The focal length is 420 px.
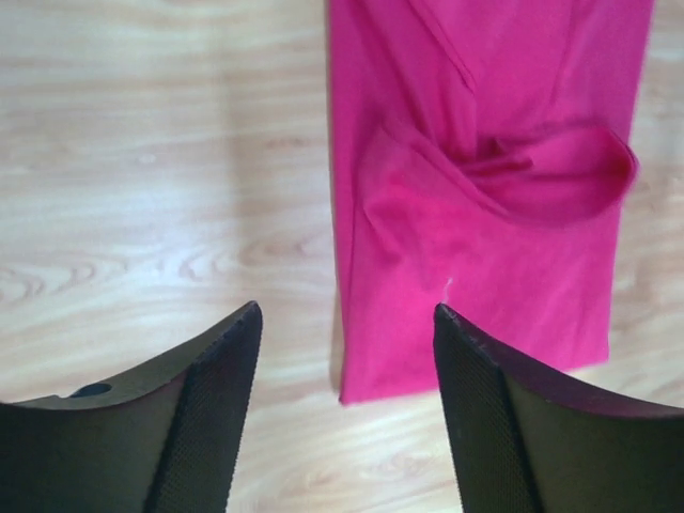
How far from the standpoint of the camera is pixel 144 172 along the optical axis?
240 mm

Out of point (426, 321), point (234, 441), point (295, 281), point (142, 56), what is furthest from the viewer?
point (426, 321)

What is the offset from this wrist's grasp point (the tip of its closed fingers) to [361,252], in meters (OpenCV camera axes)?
(0.010, -0.025, 0.133)

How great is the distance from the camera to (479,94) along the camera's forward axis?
0.878 ft

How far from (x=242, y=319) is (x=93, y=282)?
0.177 metres

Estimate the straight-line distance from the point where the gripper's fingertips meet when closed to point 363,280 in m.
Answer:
0.137

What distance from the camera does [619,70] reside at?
0.291 meters

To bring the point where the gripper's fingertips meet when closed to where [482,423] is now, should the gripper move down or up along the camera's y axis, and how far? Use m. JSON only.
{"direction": "down", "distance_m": 0.017}

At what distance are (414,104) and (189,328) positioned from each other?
205 mm

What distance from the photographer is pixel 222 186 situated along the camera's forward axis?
0.253 meters

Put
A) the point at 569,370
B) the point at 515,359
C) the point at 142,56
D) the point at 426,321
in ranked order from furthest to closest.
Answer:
1. the point at 569,370
2. the point at 426,321
3. the point at 142,56
4. the point at 515,359

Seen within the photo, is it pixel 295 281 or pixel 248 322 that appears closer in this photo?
pixel 248 322

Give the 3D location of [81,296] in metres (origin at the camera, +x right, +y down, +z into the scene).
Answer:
(-0.163, 0.023, 0.252)

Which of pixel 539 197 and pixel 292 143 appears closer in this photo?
pixel 292 143

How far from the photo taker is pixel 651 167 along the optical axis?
32.9 cm

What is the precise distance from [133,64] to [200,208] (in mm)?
85

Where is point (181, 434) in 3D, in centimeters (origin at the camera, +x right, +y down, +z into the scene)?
(-3.2, 3.4, 7.9)

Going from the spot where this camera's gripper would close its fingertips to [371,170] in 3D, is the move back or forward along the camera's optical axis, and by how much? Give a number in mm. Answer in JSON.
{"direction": "forward", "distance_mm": 113}

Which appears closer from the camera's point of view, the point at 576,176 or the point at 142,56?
the point at 142,56

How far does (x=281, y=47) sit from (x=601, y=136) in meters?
0.231

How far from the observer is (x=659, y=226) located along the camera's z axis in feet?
1.150

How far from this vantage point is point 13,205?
0.229 meters

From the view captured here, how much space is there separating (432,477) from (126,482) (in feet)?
1.203

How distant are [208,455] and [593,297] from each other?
0.332 m

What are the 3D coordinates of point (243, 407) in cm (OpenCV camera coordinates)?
(-3.2, 4.5, 12.5)

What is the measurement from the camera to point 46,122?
22.1 cm

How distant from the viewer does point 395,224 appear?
0.278 meters
